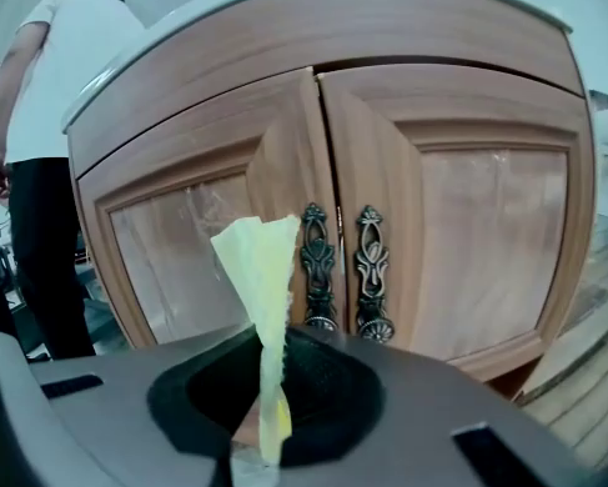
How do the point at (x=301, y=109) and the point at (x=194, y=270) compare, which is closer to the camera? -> point at (x=301, y=109)
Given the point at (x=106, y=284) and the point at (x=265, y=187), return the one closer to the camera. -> point at (x=265, y=187)
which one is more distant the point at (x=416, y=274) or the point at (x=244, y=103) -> point at (x=416, y=274)
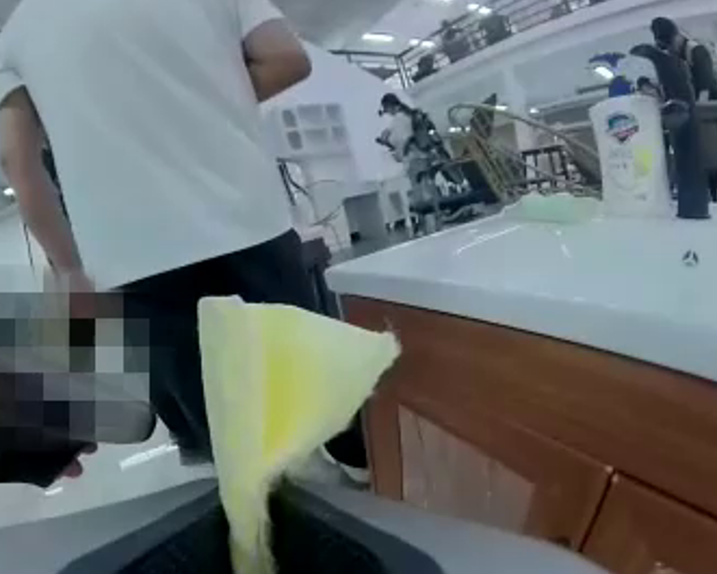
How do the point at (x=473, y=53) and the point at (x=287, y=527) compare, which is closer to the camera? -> point at (x=287, y=527)
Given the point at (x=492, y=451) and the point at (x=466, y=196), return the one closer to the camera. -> point at (x=492, y=451)
